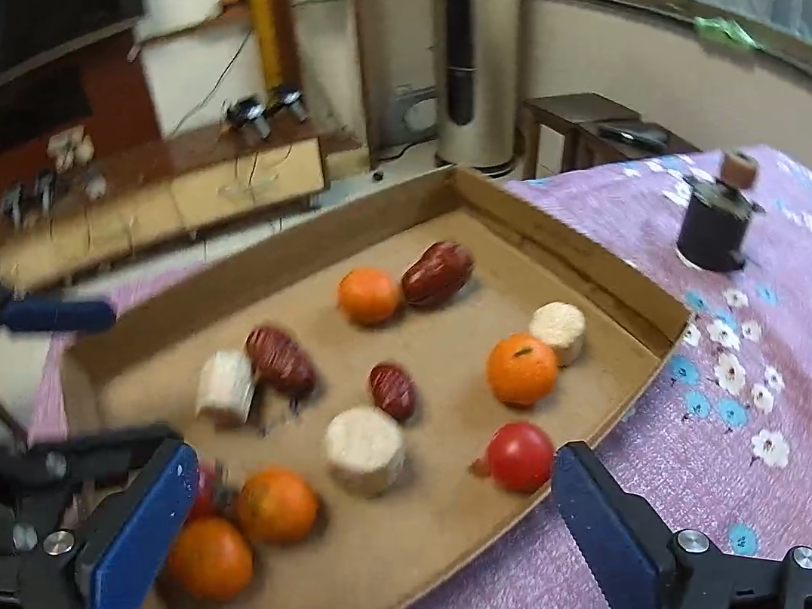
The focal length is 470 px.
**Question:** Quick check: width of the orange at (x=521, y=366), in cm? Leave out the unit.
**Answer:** 3.5

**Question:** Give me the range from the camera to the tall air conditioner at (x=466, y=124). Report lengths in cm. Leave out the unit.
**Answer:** 183.7

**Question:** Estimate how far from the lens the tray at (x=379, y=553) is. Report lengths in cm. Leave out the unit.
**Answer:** 18.0

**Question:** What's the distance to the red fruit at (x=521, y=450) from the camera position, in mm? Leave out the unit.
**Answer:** 184

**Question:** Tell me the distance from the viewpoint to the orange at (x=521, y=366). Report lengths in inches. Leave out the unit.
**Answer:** 8.4

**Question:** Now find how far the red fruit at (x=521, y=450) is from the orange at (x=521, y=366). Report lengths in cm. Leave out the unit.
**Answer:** 4.4

